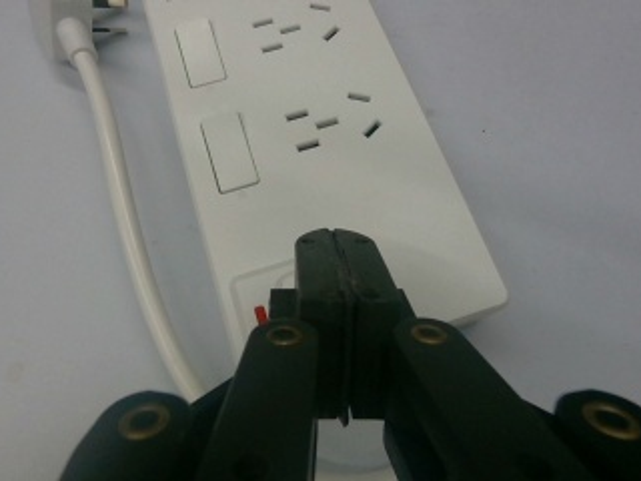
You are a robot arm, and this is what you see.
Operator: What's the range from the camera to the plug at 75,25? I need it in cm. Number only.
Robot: 16.1
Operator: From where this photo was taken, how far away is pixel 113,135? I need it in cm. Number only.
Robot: 14.6
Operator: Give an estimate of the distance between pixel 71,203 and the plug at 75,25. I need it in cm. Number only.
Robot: 6.9
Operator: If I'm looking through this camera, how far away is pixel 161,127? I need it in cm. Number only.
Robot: 17.6
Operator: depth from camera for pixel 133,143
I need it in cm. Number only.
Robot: 17.3
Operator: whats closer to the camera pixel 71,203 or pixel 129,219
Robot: pixel 129,219
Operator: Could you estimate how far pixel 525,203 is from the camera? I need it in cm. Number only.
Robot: 17.1
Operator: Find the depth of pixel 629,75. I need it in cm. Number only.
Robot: 19.3
